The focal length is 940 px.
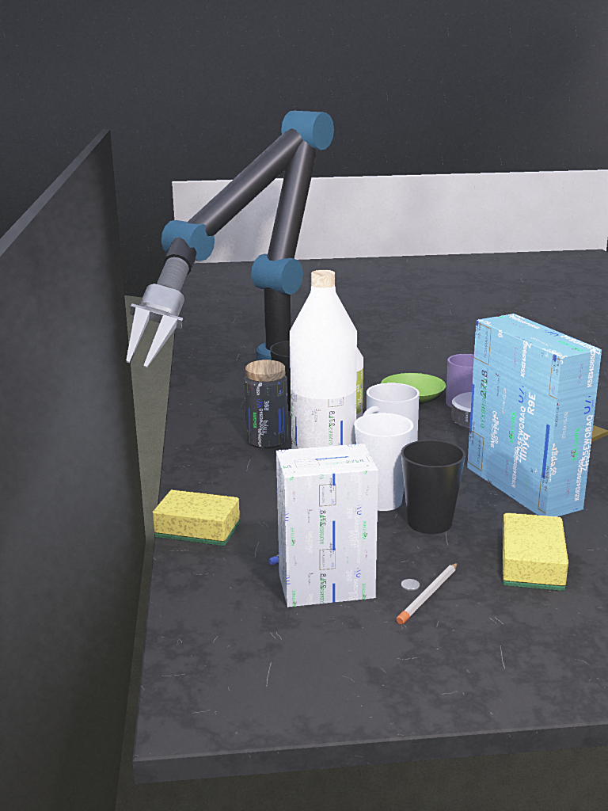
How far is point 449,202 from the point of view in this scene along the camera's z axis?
255.3cm

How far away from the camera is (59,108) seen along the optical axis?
16.989ft

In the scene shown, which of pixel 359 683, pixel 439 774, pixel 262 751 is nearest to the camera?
pixel 262 751

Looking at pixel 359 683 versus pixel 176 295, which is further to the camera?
pixel 176 295

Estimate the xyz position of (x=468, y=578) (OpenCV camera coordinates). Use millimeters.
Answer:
(193, 204, 1103)

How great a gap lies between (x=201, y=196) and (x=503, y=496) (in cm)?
147.8

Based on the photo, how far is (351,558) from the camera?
104.2cm

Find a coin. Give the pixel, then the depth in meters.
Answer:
[410,584], 1.088 meters

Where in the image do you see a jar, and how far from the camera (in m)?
(266,404), 1.408 m

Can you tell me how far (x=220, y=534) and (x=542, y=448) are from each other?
0.426 metres

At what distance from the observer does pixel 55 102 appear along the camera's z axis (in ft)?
16.989

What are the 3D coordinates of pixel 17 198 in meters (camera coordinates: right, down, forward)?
(-1.691, -1.220, 5.524)

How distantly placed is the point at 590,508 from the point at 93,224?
123.1cm

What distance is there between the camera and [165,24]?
473.8 centimetres

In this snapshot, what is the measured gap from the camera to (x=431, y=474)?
45.46 inches

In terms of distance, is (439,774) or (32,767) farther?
(439,774)

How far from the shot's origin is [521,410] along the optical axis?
1.231 meters

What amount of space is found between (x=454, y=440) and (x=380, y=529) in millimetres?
304

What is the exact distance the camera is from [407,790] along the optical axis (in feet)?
6.343
